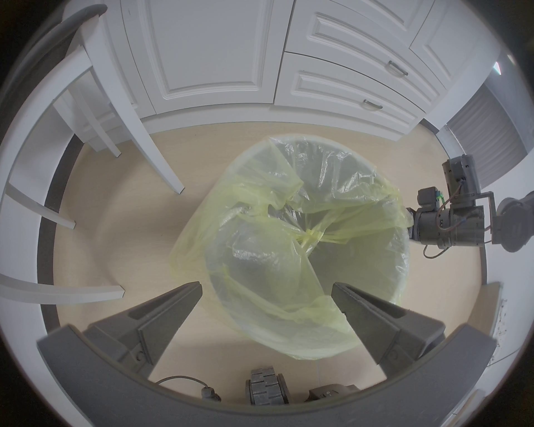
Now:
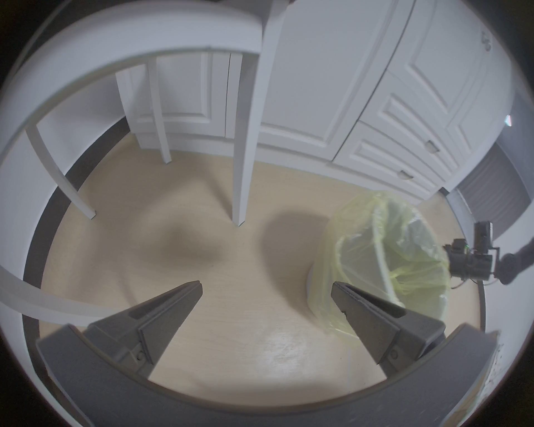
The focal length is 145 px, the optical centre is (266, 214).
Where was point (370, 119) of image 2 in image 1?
[300, 46]
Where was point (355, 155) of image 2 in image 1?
[298, 91]
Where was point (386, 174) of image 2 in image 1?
[345, 106]
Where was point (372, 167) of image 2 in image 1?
[325, 100]
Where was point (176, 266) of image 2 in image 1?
[136, 243]
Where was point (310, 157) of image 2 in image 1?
[248, 105]
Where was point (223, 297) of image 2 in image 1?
[174, 260]
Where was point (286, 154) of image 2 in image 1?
[221, 109]
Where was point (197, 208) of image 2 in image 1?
[144, 188]
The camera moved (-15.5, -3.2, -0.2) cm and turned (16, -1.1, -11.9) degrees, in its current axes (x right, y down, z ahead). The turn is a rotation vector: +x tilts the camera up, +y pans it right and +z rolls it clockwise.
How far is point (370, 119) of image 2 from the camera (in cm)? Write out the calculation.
Match in image 1: (300, 46)
Lens distortion: too large to triangulate
Estimated depth ≈ 34.7 cm
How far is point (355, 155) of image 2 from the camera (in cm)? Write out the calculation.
Match in image 1: (298, 91)
Lens distortion: too large to triangulate
Estimated depth ≈ 47.4 cm
